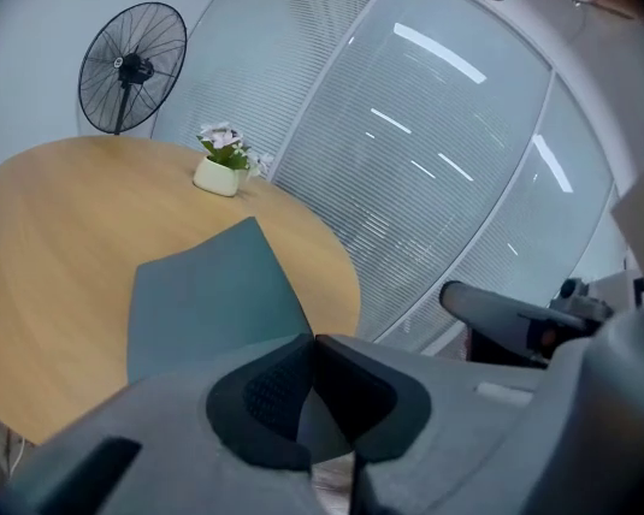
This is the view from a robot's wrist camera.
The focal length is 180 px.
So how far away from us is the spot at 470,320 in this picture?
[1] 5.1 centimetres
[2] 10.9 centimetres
2
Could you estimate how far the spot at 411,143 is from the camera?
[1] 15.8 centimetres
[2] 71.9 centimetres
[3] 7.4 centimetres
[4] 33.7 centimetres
2
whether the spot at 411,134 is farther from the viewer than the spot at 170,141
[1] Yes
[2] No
2
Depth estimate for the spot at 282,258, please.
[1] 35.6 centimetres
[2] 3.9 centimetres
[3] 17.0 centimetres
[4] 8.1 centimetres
1
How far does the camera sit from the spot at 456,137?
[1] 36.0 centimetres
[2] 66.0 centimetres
2
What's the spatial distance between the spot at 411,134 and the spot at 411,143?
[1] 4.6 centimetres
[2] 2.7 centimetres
1
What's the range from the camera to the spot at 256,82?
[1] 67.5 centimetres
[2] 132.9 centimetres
1
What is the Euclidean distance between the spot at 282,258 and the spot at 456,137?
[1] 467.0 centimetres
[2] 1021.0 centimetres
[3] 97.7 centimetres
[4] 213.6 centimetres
3
